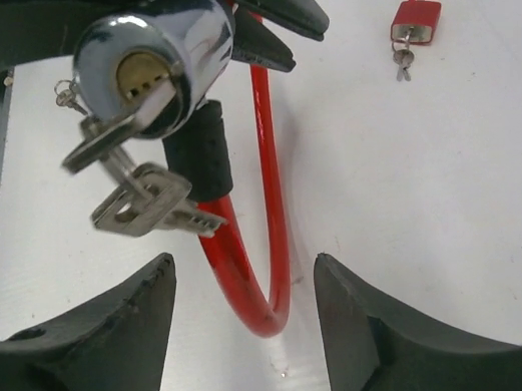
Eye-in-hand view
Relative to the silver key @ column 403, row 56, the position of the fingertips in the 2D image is lower.
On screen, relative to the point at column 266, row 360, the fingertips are higher.
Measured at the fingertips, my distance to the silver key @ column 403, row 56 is 26.1 cm.
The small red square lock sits 28.0 cm from the gripper's fingertips.
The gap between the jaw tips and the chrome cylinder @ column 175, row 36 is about 9.4 cm.
